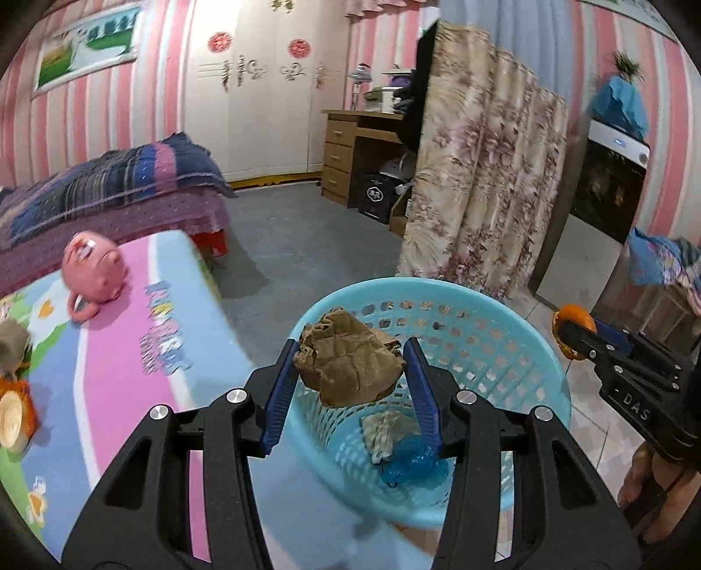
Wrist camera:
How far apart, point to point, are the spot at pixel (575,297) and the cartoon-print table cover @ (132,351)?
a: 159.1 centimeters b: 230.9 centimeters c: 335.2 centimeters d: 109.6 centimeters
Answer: a
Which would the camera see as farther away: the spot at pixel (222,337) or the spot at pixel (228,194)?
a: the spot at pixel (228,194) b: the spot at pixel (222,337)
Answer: a
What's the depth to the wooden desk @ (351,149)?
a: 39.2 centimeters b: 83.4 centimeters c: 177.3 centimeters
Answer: c
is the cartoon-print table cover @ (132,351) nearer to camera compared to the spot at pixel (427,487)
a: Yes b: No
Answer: a
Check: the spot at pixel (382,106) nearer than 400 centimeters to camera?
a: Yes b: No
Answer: a
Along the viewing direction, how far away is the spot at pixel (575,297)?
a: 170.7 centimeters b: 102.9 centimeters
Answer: b
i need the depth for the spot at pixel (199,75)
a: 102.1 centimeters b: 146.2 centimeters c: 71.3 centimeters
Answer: b
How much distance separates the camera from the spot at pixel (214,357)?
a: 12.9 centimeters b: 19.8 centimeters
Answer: b
